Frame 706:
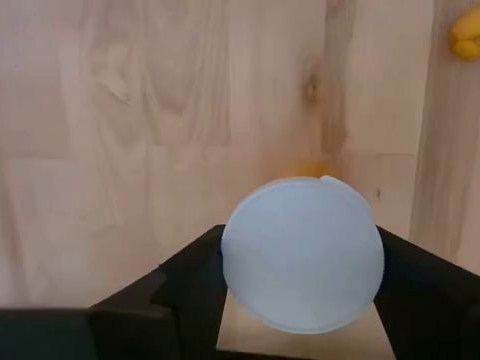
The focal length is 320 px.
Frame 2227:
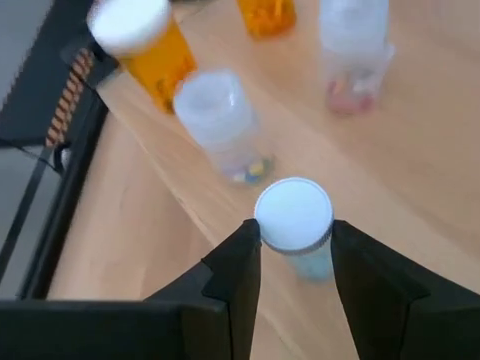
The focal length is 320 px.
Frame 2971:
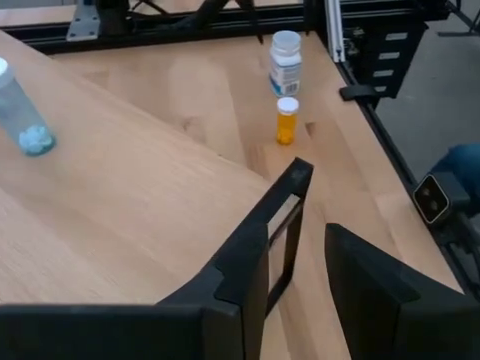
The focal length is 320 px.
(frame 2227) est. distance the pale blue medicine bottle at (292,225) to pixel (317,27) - 17cm
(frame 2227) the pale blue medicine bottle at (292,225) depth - 11cm
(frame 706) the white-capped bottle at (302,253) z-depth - 9cm
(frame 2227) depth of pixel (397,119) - 18cm
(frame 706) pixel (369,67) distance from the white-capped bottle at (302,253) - 11cm
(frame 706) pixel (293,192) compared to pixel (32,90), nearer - pixel (293,192)
